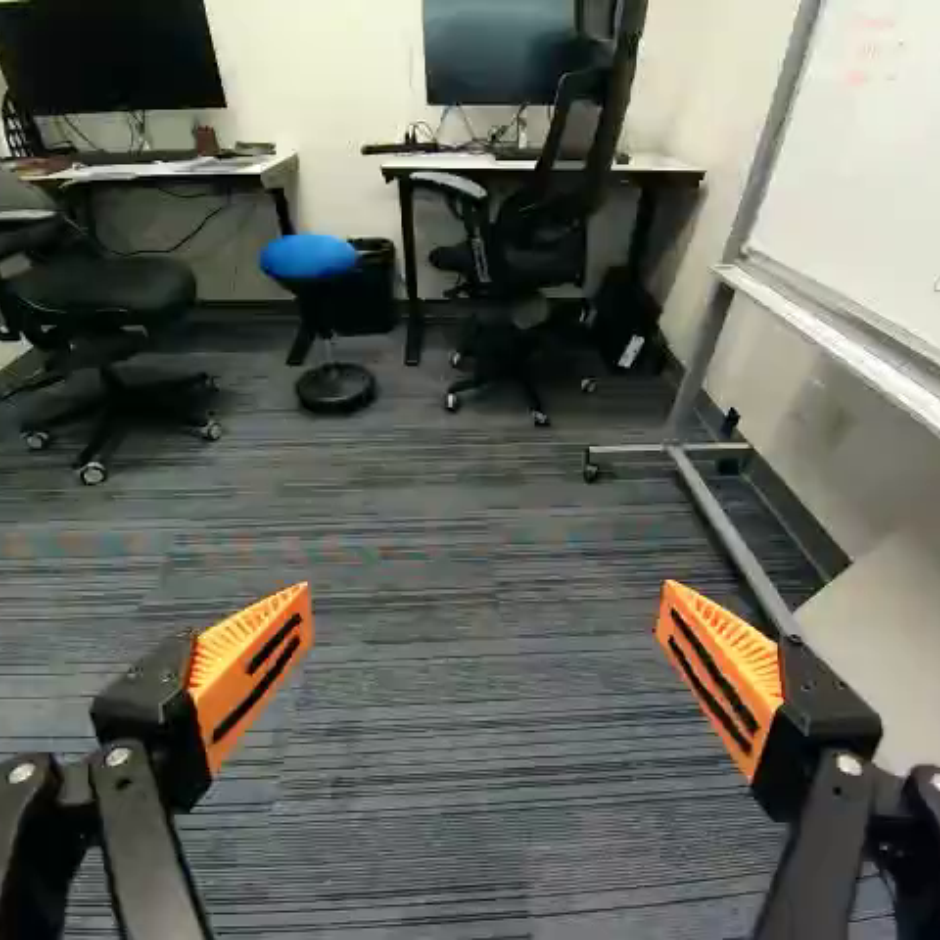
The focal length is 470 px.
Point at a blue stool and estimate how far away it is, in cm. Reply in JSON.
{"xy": [310, 265], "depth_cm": 147.5}
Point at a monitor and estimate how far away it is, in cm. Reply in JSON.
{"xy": [75, 57], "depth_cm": 167.0}
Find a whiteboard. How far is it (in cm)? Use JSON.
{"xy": [923, 194], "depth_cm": 68.6}
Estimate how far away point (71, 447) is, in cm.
165.9
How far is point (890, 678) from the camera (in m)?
0.868
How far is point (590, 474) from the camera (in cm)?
154.0
